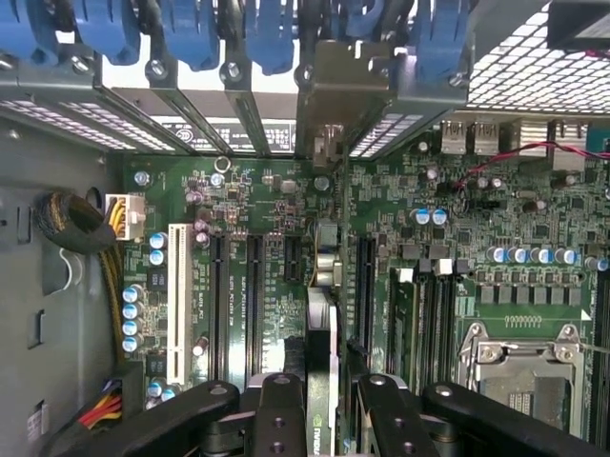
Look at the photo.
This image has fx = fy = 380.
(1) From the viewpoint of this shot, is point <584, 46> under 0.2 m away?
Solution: Yep
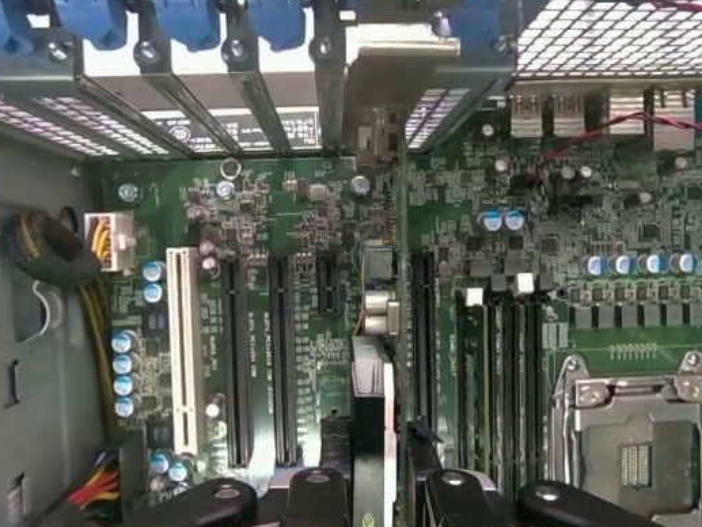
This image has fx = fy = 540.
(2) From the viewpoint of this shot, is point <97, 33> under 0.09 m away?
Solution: Nope
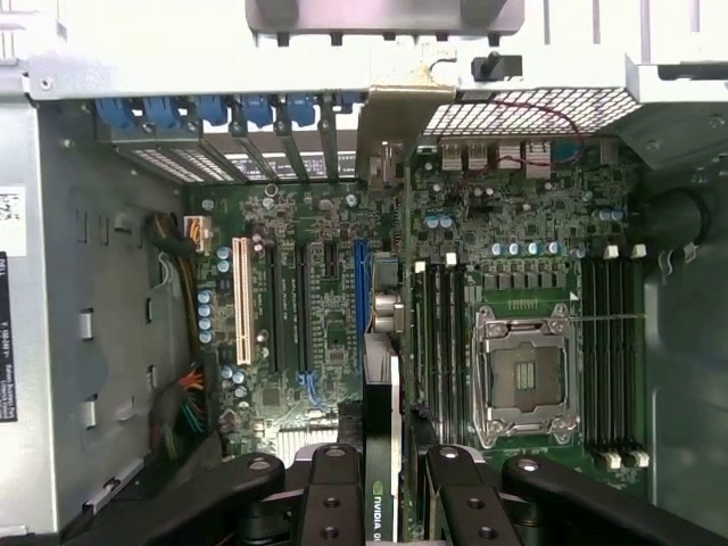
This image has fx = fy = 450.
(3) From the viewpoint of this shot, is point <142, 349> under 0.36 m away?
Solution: Yep
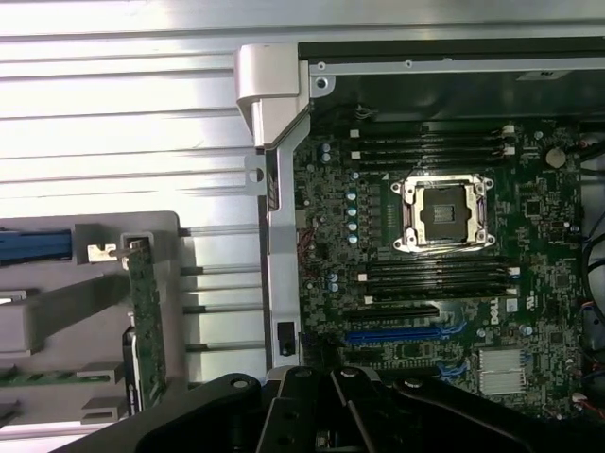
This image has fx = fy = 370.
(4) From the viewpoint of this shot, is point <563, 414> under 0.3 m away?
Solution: Nope
